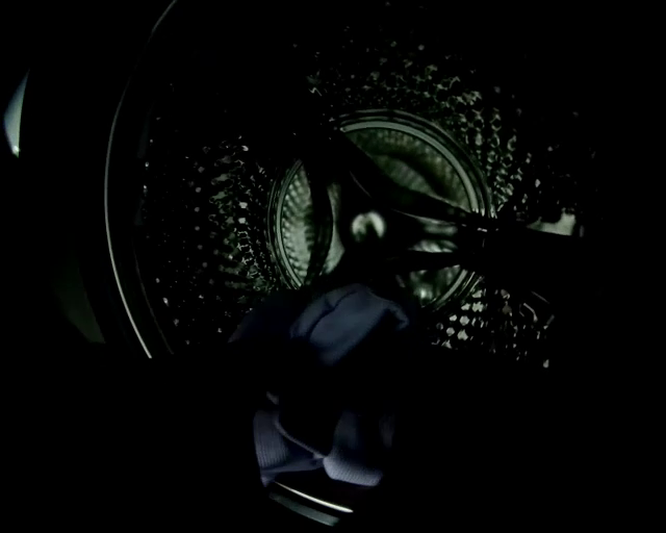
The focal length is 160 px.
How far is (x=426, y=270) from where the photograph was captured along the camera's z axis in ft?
1.02

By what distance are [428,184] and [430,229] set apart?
9.1 cm

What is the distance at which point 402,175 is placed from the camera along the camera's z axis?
0.28 metres

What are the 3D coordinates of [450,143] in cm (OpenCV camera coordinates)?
(23.1, -23.6, 22.2)

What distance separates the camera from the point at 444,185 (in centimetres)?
25.6

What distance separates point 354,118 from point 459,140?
0.22 meters

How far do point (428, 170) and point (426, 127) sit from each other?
0.310 ft

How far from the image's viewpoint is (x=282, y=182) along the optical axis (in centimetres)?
38.6

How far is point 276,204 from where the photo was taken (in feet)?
1.34

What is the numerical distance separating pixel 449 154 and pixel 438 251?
20.3cm

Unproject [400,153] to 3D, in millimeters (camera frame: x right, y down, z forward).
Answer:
(138, -225, 271)

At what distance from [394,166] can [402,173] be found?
22 millimetres

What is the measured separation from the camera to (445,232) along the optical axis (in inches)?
11.01

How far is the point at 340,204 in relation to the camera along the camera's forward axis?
0.35 metres

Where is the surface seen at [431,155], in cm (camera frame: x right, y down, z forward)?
(19.9, -21.7, 25.1)

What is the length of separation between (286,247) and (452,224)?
1.330 feet

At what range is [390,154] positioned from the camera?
0.28m

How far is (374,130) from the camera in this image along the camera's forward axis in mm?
275
